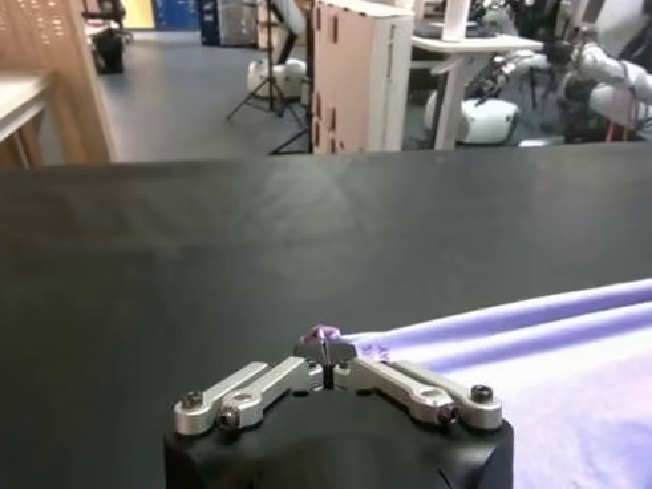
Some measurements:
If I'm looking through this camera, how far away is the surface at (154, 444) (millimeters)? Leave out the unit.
228
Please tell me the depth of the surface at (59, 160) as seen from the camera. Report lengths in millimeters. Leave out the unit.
1008
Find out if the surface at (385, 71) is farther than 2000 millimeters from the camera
no
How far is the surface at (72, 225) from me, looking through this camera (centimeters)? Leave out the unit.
40.3
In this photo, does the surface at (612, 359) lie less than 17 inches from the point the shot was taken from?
yes
